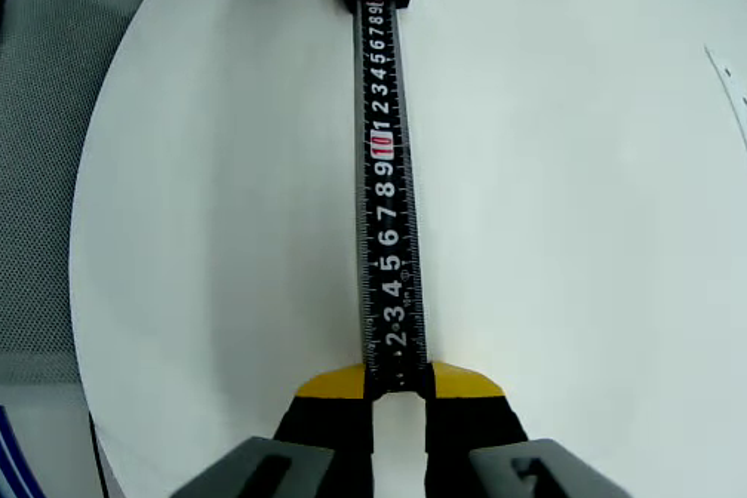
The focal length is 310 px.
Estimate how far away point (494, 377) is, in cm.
12.4
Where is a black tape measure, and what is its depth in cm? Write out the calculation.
Position in the image: (390, 271)
Edge pixels: (357, 198), (414, 195)
Apparent size = sqrt((414 - 357)^2 + (198 - 195)^2) = 57 px
Actual size: about 2.3 cm
Distance = focal length * actual size / apparent size = 310 * 2.3 / 57 = 12.5 cm
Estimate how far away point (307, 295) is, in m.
0.13
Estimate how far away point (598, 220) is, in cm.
13.4
